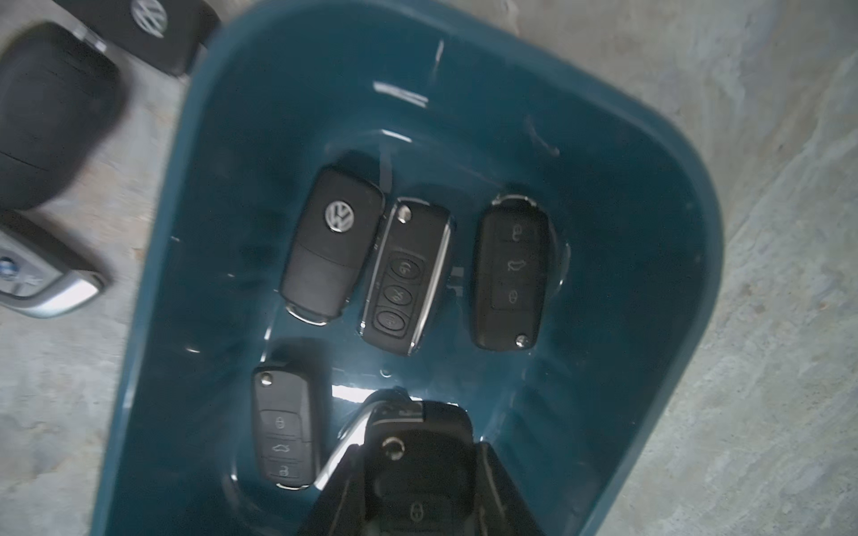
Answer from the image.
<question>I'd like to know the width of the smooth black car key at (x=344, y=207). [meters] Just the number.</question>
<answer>0.032</answer>
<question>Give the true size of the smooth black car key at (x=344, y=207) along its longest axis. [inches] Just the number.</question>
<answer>2.7</answer>
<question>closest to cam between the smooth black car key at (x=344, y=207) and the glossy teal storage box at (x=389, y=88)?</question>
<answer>glossy teal storage box</answer>
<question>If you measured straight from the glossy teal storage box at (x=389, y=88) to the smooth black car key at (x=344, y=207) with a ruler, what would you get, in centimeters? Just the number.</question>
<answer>4.8</answer>
